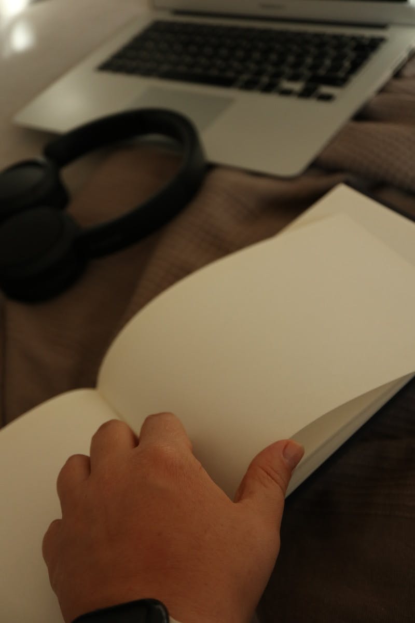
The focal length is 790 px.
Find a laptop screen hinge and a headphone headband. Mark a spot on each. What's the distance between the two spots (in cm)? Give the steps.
Laptop screen hinge: pixel (280, 19), depth ≈ 82.1 cm
Headphone headband: pixel (155, 203), depth ≈ 65.3 cm
Offset across the image ≈ 24.5 cm
Depth offset = 82.1 - 65.3 = 16.8 cm
Distance = √(offset across the image² + depth offset²) = √(24.5² + 16.8²) = 29.7 cm
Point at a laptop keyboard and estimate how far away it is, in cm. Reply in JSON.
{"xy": [247, 58], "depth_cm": 78.8}
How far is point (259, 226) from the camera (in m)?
0.656
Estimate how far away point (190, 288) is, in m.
0.563
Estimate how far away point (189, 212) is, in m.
0.669
